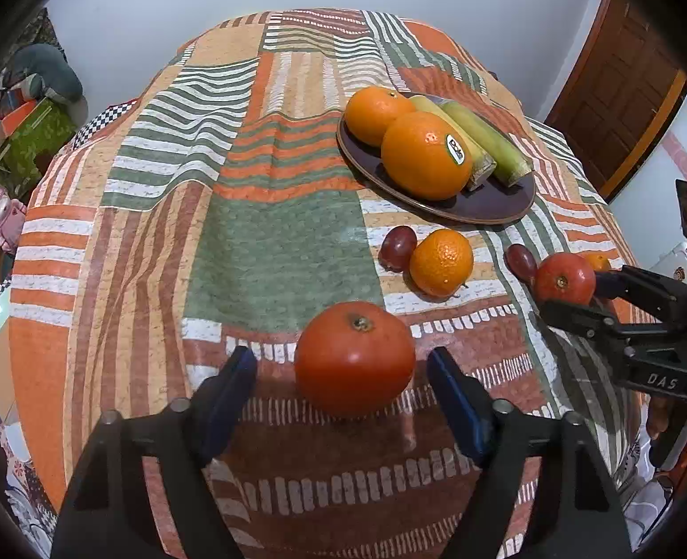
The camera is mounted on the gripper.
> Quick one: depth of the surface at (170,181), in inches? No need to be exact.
7 inches.
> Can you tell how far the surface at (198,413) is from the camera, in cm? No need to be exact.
7 centimetres.
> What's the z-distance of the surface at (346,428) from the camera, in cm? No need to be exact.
11 centimetres.
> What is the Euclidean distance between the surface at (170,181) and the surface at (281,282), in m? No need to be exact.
0.13 metres.
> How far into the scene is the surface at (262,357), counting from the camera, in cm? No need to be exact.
12 centimetres.
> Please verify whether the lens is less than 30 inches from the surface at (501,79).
No.
